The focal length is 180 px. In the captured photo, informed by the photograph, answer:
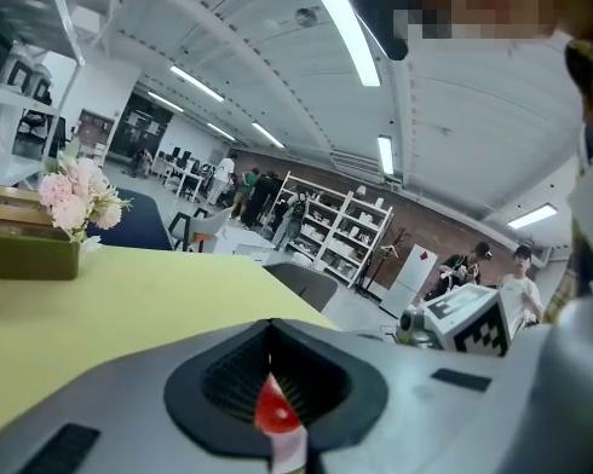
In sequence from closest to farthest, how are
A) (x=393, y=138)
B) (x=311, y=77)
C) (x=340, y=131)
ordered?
1. (x=311, y=77)
2. (x=393, y=138)
3. (x=340, y=131)

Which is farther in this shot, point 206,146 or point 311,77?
point 206,146

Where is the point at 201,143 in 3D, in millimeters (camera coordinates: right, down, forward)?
(-2554, -2621, 4252)

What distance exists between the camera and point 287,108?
320.9cm

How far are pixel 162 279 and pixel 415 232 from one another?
456.8cm

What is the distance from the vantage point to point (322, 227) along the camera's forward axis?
456.7 centimetres

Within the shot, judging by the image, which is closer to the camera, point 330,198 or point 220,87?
point 220,87

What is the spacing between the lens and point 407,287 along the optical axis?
136.48 inches

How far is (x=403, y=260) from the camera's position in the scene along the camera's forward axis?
3865 millimetres

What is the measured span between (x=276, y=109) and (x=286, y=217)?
7.696 feet

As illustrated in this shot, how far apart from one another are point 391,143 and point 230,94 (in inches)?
138.62

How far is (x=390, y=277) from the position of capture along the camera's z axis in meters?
3.941

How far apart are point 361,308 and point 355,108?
11.025ft

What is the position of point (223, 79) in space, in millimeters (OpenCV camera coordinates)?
(-1332, -3160, 2726)

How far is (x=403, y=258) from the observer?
12.692 ft

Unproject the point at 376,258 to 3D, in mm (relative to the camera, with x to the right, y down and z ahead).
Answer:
(1827, 481, 4087)

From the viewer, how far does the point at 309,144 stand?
4444mm

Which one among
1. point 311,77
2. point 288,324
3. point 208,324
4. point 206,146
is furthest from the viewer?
point 206,146

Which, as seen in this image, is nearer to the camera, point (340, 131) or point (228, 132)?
point (340, 131)

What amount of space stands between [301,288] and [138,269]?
61.8cm

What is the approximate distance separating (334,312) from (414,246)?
7.228 ft

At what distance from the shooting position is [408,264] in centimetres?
350.6

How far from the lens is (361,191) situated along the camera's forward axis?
4110 mm
